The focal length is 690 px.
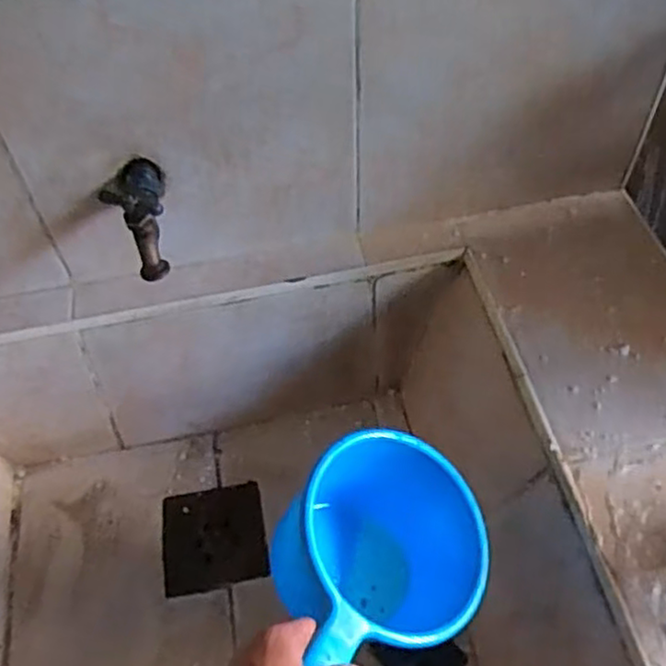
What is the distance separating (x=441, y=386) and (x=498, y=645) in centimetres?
26.1

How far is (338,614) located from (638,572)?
0.234 m

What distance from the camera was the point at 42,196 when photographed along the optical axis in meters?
0.634

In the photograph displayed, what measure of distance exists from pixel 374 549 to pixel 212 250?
339mm

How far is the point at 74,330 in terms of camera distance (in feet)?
2.307

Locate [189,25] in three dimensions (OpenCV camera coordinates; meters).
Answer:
(-0.111, -0.238, 0.537)

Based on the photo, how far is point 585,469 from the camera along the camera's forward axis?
1.882 feet

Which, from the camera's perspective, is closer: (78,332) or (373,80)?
(373,80)

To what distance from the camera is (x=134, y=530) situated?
2.475ft

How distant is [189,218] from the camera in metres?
0.685

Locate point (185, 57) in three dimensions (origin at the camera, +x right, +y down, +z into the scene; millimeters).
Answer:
(-118, -221, 556)

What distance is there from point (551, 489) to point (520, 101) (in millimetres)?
358

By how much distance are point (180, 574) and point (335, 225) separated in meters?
0.400

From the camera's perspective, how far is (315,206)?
27.87 inches

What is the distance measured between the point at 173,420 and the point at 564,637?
1.561 feet

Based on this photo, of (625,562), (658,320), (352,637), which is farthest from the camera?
(658,320)

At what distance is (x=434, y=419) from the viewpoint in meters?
0.759

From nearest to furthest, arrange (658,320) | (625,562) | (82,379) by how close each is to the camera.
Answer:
(625,562)
(658,320)
(82,379)

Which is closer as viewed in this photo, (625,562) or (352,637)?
(352,637)

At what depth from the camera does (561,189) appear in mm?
781

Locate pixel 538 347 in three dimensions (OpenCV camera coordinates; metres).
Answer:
(0.193, 0.013, 0.650)

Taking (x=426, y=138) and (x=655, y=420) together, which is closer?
(x=655, y=420)

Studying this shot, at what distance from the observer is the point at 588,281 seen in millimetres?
697
